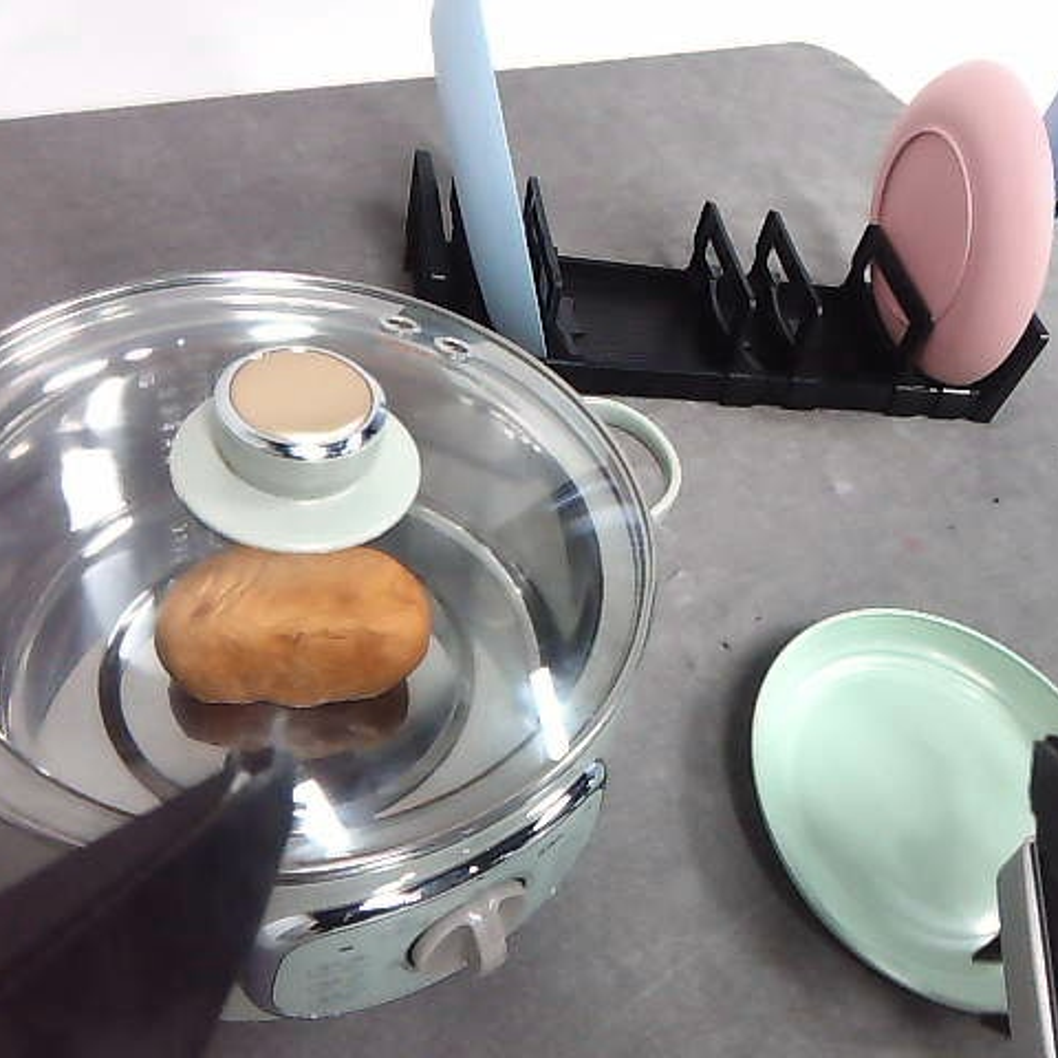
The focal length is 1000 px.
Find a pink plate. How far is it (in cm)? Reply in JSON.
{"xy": [962, 203], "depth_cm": 58.9}
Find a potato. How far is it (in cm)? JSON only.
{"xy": [256, 627], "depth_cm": 35.0}
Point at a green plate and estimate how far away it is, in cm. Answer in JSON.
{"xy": [898, 721], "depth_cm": 51.9}
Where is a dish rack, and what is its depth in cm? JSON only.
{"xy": [706, 329], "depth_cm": 67.6}
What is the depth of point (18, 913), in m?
0.076
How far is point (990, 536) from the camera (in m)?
0.641
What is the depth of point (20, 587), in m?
0.350
